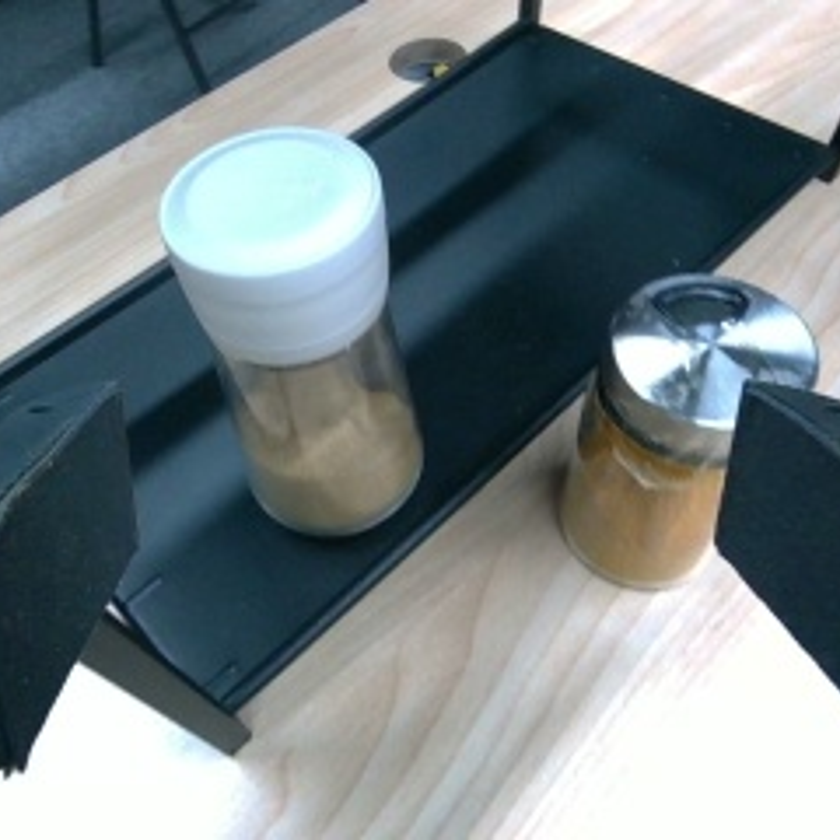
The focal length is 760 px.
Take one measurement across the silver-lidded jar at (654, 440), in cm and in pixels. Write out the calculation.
Real size ≈ 10.9 cm
Edges: (579, 558), (754, 287)
Size in the image = √((754 - 579)² + (558 - 287)²) = 323 px
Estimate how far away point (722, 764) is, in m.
0.238
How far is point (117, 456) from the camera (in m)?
0.100
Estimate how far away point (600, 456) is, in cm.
23.8
